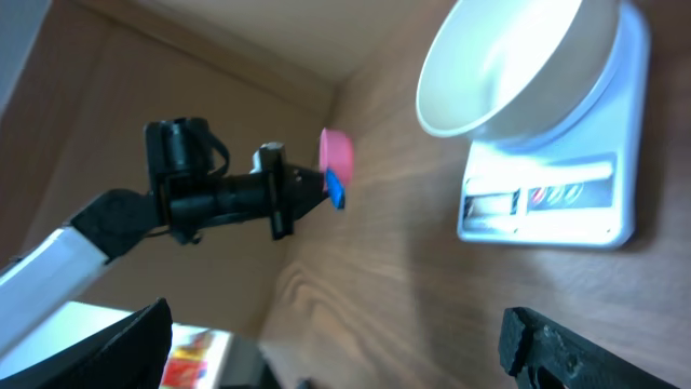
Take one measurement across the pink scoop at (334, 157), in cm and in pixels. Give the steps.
Real size ≈ 3.8 cm
Edge pixels: (320, 157), (353, 157)
Size in pixels = 353 - 320 = 33 px
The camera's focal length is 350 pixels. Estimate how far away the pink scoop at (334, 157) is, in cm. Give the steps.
Distance from the camera = focal length × real size / size in pixels = 350 × 3.8 / 33 = 40.3 cm
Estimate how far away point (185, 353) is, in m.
2.15
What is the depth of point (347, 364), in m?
0.50
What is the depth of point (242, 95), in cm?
97.8
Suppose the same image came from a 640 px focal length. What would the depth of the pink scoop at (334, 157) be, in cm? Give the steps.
Distance from the camera = focal length × real size / size in pixels = 640 × 3.8 / 33 = 73.7 cm
